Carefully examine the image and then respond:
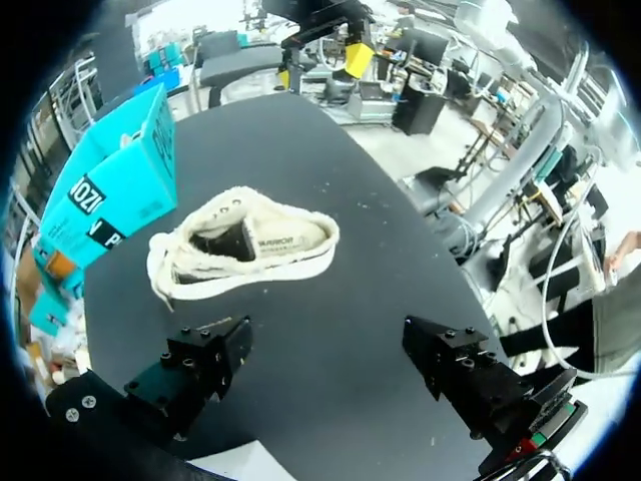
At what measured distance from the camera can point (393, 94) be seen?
175.7 cm

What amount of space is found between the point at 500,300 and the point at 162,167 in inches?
74.35

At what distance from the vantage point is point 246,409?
0.186 m

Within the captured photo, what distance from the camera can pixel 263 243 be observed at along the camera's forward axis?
266 millimetres

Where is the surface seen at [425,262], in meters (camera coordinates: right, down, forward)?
(0.158, 0.024, 0.314)

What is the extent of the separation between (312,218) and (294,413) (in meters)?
0.245

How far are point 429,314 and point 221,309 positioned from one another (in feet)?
0.940

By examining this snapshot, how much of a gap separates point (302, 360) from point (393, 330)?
12.3 cm

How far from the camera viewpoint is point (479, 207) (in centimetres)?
83.9

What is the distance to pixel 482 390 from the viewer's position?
0.042m

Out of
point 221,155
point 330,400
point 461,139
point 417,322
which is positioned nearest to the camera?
point 417,322

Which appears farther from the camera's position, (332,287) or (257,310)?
(332,287)

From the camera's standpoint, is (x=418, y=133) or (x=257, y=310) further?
(x=418, y=133)

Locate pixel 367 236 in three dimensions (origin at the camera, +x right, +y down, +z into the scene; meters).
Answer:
(0.062, -0.015, 0.321)

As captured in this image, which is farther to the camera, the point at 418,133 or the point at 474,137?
the point at 474,137

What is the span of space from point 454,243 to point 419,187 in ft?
1.174

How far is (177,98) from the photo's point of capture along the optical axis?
760 mm

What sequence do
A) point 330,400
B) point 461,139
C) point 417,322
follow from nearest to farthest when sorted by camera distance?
point 417,322
point 330,400
point 461,139

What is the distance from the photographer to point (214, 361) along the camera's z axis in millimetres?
63

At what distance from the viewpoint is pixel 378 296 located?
0.278 metres

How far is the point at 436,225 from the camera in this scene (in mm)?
1013

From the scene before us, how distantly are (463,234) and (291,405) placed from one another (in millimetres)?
1097

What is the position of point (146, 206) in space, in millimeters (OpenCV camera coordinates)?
(-297, -66, 252)
